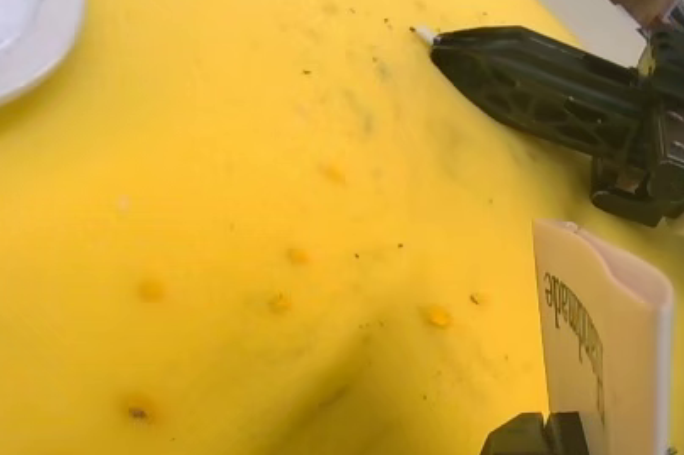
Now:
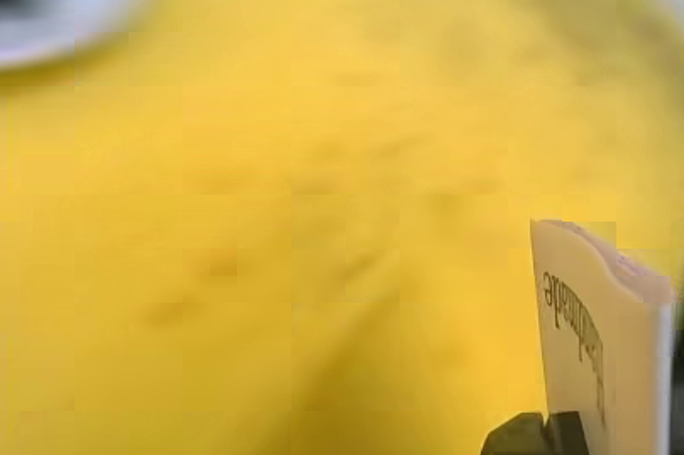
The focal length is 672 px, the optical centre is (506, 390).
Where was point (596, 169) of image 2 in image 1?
hidden
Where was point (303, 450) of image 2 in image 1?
out of view
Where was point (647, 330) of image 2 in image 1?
on the gripper
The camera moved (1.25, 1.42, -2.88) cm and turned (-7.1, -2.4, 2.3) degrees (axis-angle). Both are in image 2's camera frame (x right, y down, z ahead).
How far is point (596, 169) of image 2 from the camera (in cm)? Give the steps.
In image 1: hidden, so can't triangulate
Estimated depth ≈ 26.7 cm
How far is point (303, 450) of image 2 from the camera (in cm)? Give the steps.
In image 1: out of view, so can't triangulate
Estimated depth ≈ 13.2 cm
